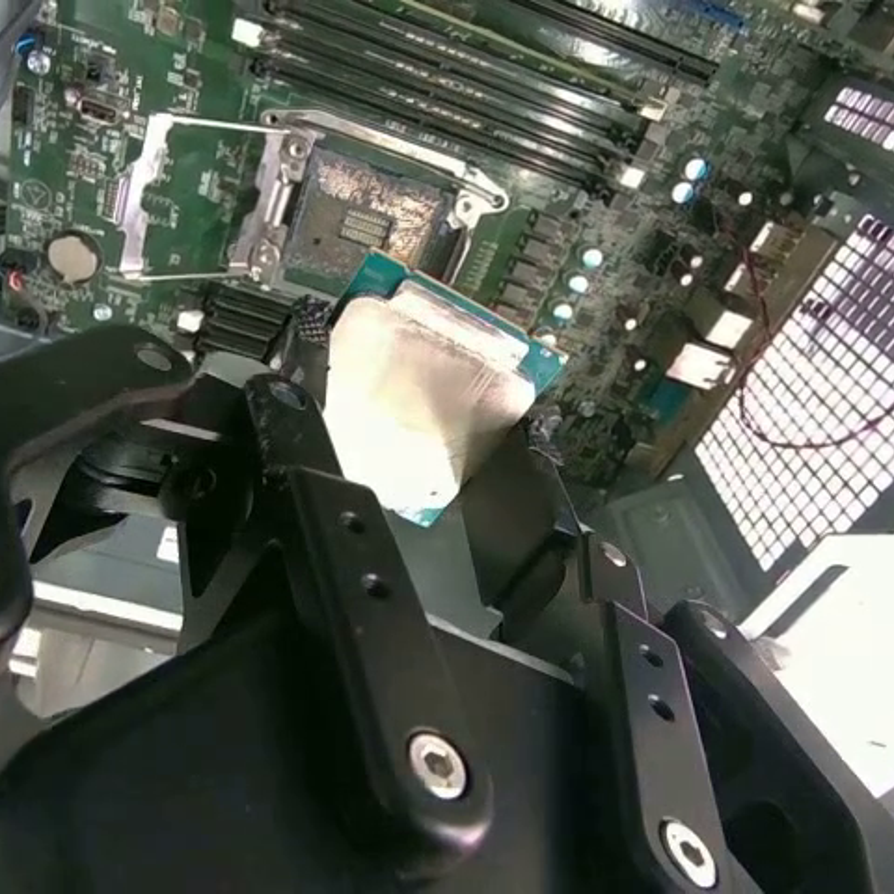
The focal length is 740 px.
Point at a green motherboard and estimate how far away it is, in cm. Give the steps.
Position in the image: (574, 159)
Edge pixels: (31, 54), (737, 259)
Size in the image = sqrt((737 - 31)**2 + (259 - 54)**2) = 735 px
True size ~ 28.5 cm
Depth = focal length * true size / size in the image = 740 * 28.5 / 735 = 28.7 cm
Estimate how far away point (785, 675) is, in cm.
24.4
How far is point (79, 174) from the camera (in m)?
0.29
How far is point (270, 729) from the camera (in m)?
0.07
